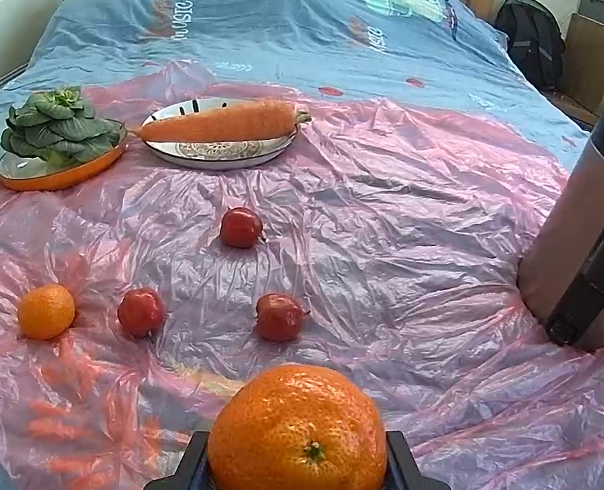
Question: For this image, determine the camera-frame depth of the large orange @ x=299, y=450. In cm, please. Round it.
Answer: About 8 centimetres

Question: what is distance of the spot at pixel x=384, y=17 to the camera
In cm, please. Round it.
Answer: About 117 centimetres

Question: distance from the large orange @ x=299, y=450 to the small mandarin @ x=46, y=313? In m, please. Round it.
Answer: About 0.25 metres

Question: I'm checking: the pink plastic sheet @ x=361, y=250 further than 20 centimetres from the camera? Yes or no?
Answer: Yes

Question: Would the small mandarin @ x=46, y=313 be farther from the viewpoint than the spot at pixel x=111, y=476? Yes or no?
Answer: Yes

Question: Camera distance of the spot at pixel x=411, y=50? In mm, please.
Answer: About 1146 millimetres

